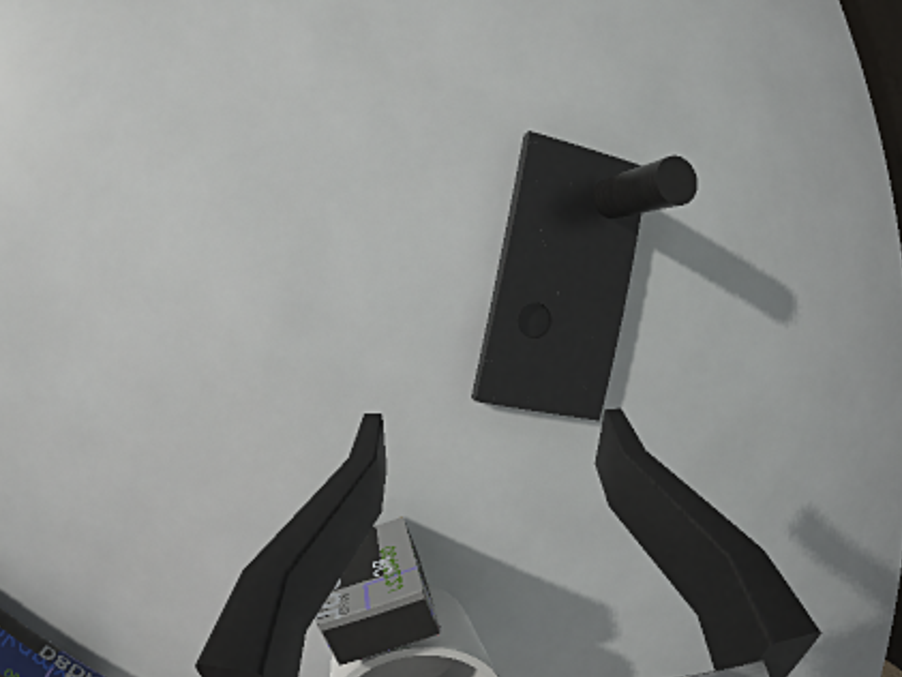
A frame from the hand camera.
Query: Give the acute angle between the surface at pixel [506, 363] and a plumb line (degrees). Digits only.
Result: 90
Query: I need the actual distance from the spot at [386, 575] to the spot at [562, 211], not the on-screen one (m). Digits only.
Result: 0.19
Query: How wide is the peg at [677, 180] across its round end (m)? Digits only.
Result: 0.02
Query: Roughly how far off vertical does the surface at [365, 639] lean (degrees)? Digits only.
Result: 90
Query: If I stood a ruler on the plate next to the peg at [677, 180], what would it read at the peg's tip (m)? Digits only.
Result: 0.06
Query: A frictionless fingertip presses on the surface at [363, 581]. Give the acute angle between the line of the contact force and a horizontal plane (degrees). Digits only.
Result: 0
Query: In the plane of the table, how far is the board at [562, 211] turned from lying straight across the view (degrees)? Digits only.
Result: 78
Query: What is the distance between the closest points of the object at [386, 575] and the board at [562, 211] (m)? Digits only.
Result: 0.07
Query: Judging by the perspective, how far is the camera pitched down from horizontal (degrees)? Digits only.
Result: 78
